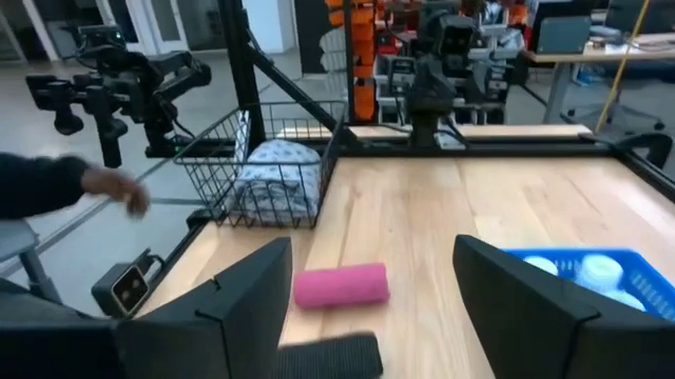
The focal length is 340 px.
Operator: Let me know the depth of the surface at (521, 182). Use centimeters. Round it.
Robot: 60 centimeters
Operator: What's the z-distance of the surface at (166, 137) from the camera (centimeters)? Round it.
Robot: 79 centimeters
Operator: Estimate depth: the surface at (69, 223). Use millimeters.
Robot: 2113 millimeters
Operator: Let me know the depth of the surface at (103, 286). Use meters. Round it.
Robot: 0.37 meters
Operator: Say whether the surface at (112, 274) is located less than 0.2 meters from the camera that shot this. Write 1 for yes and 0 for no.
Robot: 0
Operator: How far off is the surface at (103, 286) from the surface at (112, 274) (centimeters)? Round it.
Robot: 2 centimeters
